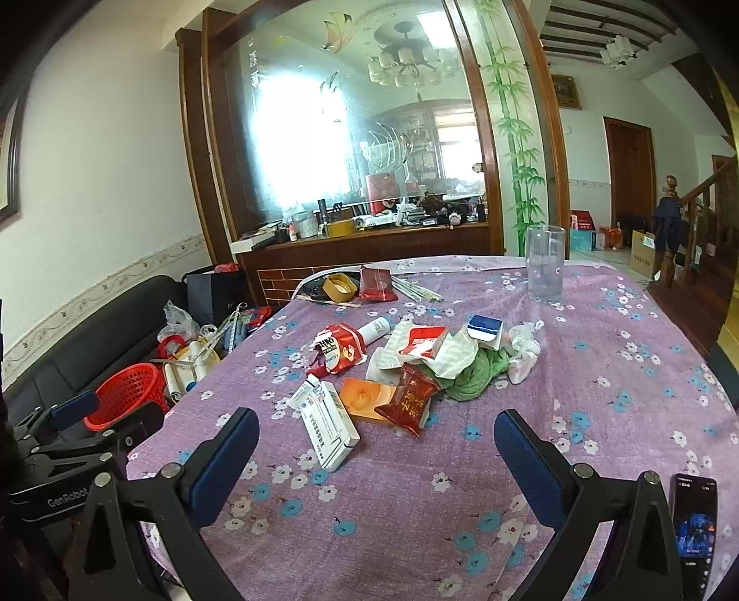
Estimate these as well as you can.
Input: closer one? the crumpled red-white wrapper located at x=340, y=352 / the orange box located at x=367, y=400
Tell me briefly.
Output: Looks like the orange box.
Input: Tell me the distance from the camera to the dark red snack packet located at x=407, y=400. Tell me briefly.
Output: Around 27.1cm.
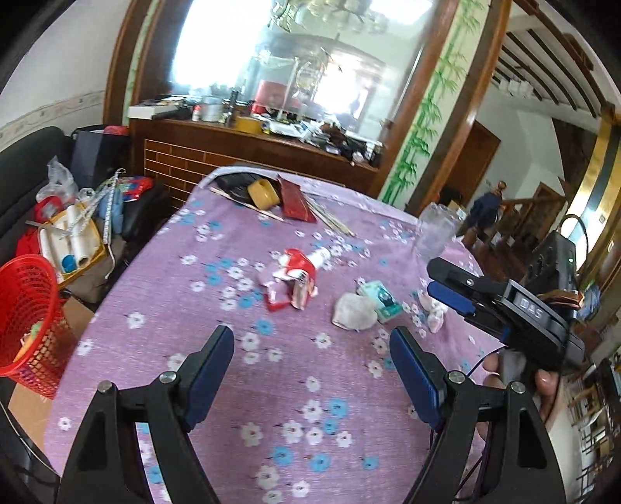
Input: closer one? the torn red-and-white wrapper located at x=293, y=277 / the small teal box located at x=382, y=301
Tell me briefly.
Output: Looks like the torn red-and-white wrapper.
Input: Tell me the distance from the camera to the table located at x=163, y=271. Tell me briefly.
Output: Around 30.2cm.
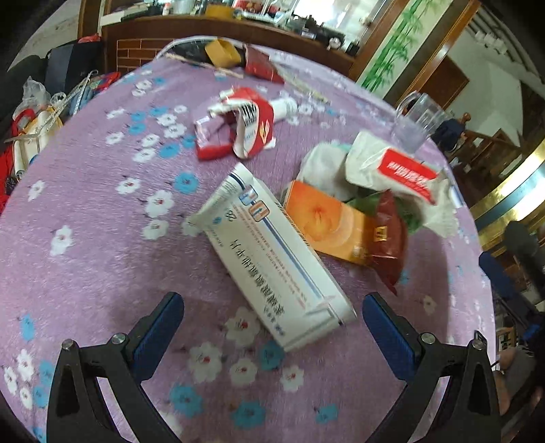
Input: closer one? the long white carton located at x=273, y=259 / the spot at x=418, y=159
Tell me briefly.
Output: Looks like the long white carton located at x=273, y=259.
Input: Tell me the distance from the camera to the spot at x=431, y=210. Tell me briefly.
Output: Around 14.2cm.
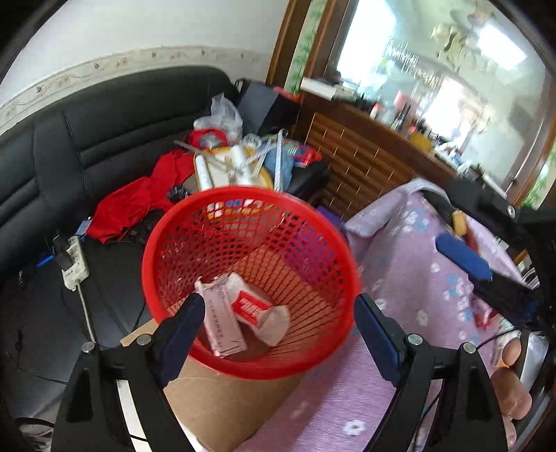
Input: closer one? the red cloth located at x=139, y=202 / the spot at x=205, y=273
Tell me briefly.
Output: Looks like the spot at x=205, y=273.
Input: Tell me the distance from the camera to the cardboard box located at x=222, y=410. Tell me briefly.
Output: Around 21.9cm.
